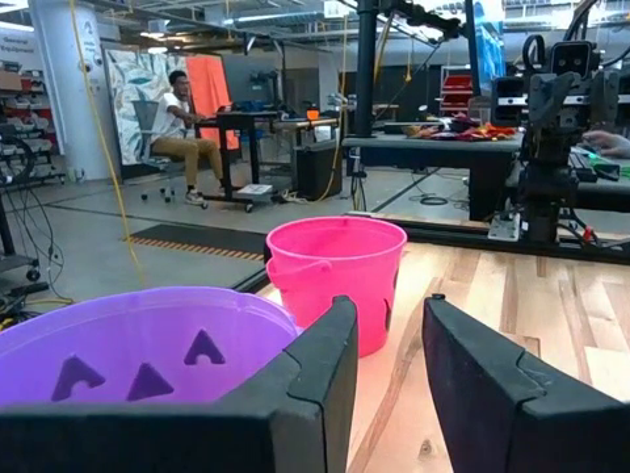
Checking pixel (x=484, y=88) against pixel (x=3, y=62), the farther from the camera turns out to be pixel (x=3, y=62).
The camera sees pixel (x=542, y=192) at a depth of 25.2 in.
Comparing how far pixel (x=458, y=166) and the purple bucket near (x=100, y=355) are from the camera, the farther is pixel (x=458, y=166).
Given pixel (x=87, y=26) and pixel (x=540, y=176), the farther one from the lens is pixel (x=87, y=26).
